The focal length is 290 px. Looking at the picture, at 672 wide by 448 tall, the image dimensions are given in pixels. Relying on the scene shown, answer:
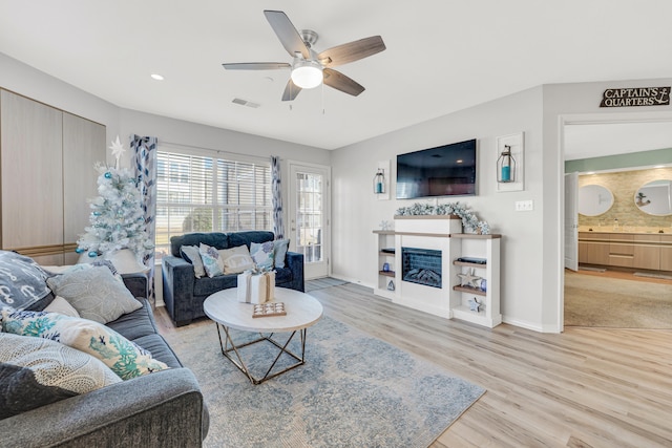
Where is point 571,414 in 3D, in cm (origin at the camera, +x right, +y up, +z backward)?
(145, -118, -176)

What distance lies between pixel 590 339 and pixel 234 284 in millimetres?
3818

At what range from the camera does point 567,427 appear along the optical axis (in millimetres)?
1656

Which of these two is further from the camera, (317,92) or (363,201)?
(363,201)

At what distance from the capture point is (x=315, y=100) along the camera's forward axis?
3320 mm

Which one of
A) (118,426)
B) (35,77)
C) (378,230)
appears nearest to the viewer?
(118,426)

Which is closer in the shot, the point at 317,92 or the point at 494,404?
the point at 494,404

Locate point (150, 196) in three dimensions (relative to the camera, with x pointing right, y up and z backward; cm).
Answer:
(-243, 36, -375)

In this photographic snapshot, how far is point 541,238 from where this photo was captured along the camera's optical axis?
3.00 metres

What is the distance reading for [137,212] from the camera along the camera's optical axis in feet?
10.8

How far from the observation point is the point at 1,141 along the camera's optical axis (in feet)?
8.10

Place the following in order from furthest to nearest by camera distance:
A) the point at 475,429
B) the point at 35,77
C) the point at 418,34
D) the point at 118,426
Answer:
the point at 35,77
the point at 418,34
the point at 475,429
the point at 118,426

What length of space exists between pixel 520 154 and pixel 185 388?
141 inches

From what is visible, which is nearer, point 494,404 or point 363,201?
point 494,404

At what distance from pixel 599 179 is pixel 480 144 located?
5311 millimetres

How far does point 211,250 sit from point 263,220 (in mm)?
1384

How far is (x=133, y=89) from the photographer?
3094mm

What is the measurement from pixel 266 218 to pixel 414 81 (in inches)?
124

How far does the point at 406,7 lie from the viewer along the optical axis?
6.19 feet

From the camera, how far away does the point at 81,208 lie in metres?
3.22

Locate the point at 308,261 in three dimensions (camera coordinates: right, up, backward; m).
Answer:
(-0.53, -0.73, -5.50)

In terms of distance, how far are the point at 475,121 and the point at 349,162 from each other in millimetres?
2371

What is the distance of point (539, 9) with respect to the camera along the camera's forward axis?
1.90m
